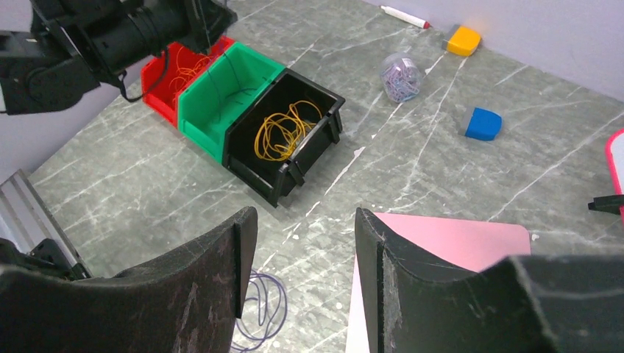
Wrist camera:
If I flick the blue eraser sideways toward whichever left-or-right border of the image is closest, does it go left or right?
right
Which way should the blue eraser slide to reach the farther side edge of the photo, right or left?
left
